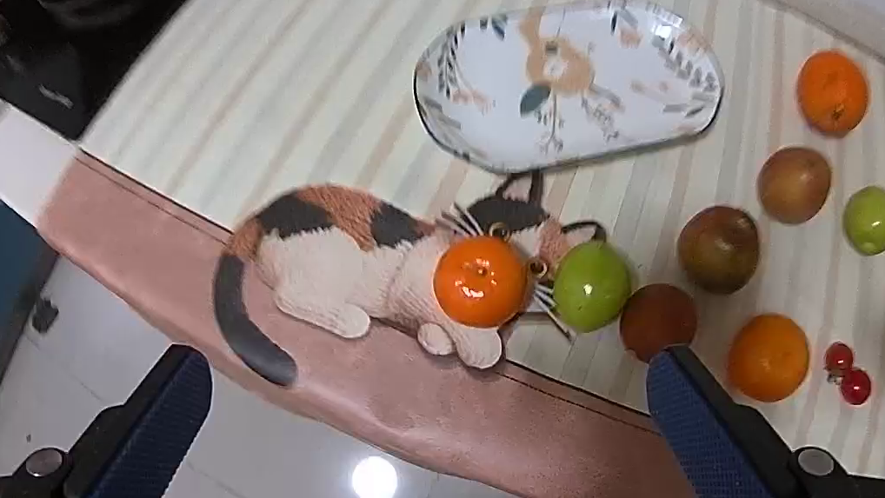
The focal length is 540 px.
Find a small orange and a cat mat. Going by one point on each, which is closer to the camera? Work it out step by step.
Small orange: pixel (480, 282), depth ≈ 34.1 cm
Cat mat: pixel (336, 264), depth ≈ 40.0 cm
Compare the depths: 34.1 < 40.0
Answer: small orange
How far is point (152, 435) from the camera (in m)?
0.08
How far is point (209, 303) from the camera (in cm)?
39.2
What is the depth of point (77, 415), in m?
1.07
